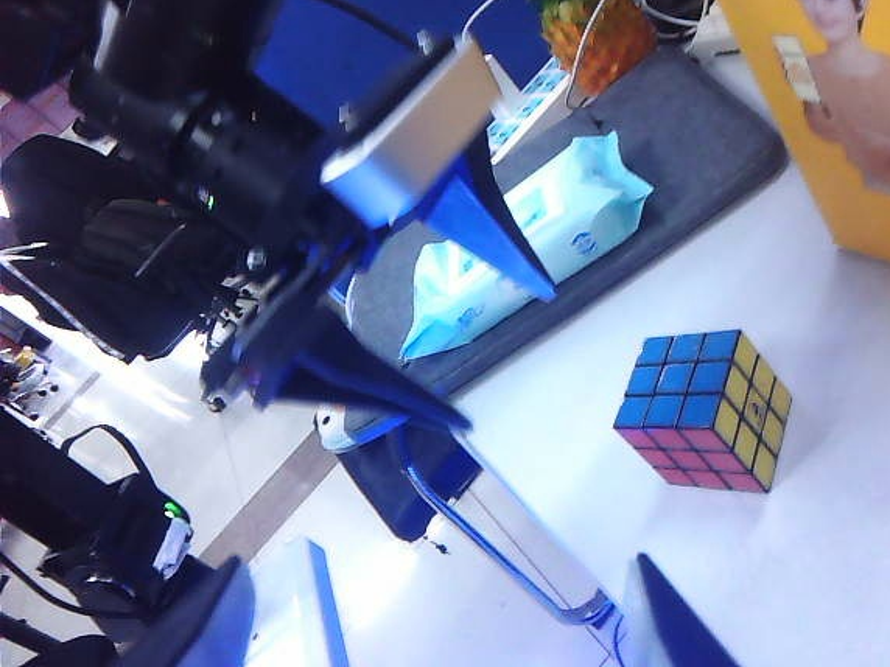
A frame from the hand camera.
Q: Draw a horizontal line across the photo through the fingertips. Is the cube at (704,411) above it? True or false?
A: True
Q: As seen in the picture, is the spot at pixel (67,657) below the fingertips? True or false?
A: True
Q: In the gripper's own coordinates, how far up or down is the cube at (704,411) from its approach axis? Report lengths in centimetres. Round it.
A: Down by 14cm
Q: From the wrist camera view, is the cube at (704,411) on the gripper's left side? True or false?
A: False
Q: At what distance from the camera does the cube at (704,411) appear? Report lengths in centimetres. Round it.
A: Roughly 33cm
